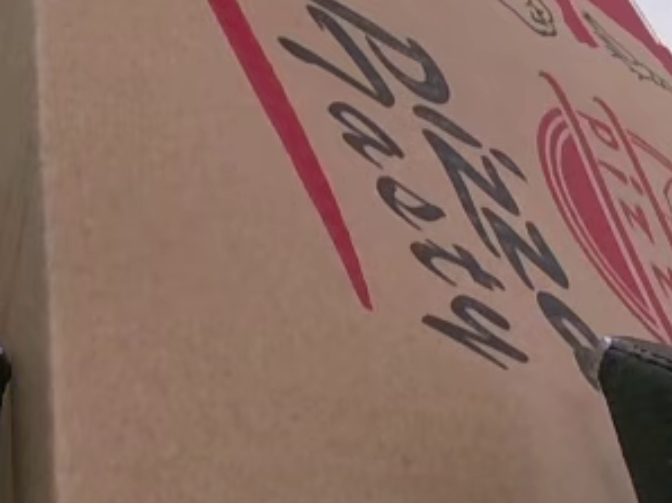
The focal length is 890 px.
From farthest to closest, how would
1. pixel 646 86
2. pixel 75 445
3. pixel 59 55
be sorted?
pixel 646 86 → pixel 59 55 → pixel 75 445

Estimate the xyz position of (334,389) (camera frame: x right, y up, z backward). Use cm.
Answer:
(0.0, -1.5, -9.5)

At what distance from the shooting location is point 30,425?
0.080 m

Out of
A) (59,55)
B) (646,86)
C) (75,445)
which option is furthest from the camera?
(646,86)

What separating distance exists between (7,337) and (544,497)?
0.209ft

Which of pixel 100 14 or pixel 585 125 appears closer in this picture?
pixel 100 14

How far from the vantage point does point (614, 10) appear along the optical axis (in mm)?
238

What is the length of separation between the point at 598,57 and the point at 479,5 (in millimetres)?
40

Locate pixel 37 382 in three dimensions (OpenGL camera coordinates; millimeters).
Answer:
(-29, -13, -82)

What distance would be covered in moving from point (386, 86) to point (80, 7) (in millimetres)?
56

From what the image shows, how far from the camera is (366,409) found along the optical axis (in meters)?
0.096

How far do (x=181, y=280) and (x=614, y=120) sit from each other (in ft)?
0.430

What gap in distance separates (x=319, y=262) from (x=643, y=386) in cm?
3.8

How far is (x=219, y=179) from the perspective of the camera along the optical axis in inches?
4.17

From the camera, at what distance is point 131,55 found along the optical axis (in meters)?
0.110

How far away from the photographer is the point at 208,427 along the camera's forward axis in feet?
0.274

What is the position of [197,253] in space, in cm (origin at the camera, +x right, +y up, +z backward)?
(-1.6, 0.0, -9.7)

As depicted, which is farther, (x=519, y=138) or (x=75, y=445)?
(x=519, y=138)

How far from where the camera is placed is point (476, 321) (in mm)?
119

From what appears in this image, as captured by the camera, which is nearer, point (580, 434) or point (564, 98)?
point (580, 434)

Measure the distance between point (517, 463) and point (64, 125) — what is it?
0.065 metres

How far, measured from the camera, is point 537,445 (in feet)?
0.357

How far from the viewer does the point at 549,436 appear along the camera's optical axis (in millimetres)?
112
